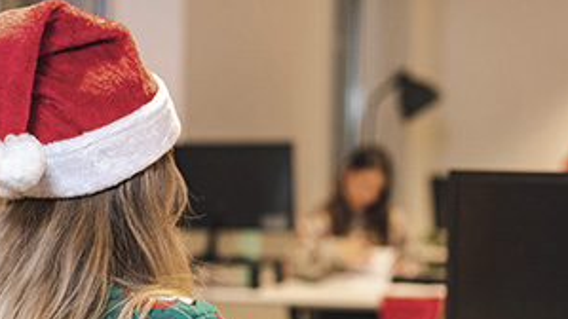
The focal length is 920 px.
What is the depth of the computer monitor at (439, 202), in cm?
391.6
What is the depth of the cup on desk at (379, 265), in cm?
384.2
